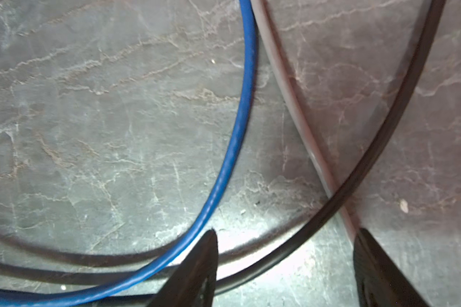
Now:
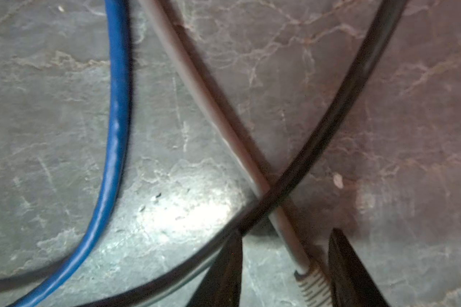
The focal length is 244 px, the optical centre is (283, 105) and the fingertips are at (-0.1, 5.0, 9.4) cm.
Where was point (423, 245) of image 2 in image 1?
out of view
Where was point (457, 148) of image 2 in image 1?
out of view
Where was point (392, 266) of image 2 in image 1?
[451, 291]
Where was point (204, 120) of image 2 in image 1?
[302, 146]
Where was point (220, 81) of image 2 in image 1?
[316, 119]
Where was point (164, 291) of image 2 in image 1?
[240, 280]
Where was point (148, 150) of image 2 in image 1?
[255, 165]
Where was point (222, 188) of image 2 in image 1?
[308, 202]
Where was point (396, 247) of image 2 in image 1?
[454, 273]
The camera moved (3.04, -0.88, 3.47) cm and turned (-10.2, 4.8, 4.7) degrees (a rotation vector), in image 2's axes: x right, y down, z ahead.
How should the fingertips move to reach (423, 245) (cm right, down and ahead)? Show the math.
Same point in image 1: out of view, so can't triangulate
Estimated depth ≈ 10.2 cm
Right of the camera ≈ 5.9 cm
Down from the camera ≈ 5.5 cm
Offset = (right, down, depth) - fingertips = (5.9, 5.5, 10.2) - (-0.1, 5.0, 9.4) = (6.0, 0.5, 0.8) cm
If I closed now, would that point be between the fingertips? no
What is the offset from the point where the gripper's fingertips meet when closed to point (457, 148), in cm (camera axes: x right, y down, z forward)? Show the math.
Same point in image 1: out of view, so can't triangulate
Estimated depth ≈ 9.4 cm
Right of the camera = (x - centre x) · depth / focal length = (457 - 283) · 9.4 / 244 = 6.7 cm
Down from the camera = (y - centre y) · depth / focal length = (148 - 105) · 9.4 / 244 = 1.7 cm
Offset = (right, down, depth) - fingertips = (6.7, 1.7, 9.4) - (-0.1, 5.0, 9.4) = (6.8, -3.3, 0.0) cm
If I closed now, would that point be between the fingertips? no
